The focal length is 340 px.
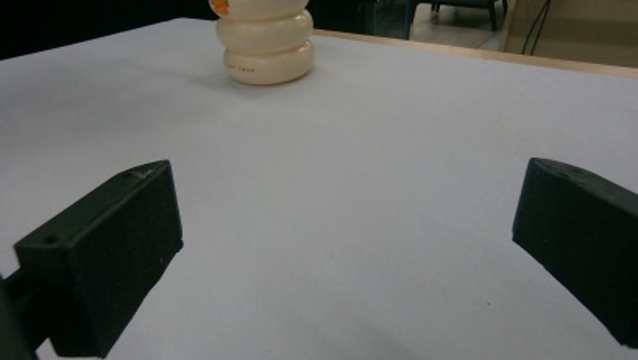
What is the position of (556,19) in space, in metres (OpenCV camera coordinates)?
(0.864, -0.585, 1.212)

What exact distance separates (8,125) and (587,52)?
5.236 feet

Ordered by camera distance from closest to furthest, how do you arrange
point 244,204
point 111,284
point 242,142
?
point 111,284, point 244,204, point 242,142

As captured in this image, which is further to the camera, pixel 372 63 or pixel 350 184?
pixel 372 63

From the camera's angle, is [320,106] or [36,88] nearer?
[320,106]

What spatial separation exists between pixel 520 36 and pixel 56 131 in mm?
1533

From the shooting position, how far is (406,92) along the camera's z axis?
1.071ft

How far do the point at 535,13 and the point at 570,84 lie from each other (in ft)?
3.98

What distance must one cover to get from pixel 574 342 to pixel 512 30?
1.52 metres

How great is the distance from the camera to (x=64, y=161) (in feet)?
0.87

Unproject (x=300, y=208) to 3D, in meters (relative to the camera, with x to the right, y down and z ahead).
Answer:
(-0.011, 0.017, 0.204)

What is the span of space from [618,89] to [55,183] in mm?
469

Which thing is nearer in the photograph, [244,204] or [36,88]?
[244,204]

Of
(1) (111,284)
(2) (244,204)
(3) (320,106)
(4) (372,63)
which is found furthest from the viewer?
(4) (372,63)

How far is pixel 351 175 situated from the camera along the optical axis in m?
0.23

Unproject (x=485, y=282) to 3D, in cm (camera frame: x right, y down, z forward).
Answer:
(7.6, 4.7, 15.3)

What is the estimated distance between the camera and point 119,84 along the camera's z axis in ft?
1.31

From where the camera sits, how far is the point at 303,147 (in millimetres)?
259

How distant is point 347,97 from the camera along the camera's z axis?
1.073 feet

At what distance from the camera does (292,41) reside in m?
0.34

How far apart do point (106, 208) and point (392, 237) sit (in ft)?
0.47

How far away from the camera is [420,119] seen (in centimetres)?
28.2

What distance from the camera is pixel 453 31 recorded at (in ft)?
9.77
